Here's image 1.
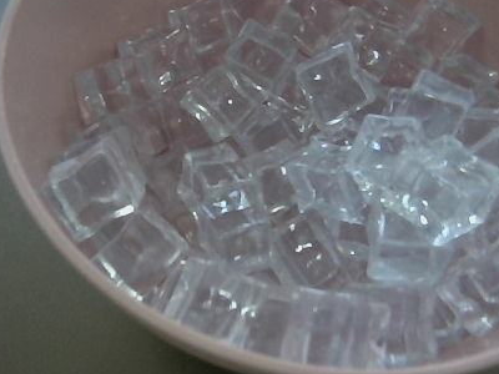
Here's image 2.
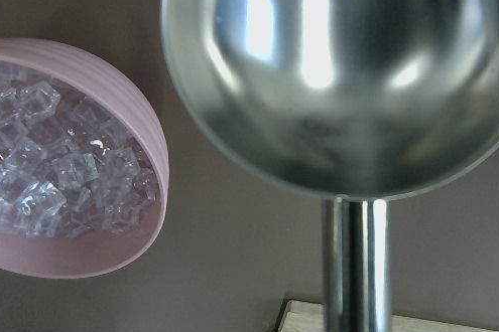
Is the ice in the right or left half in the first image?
right
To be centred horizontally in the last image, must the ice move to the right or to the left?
right
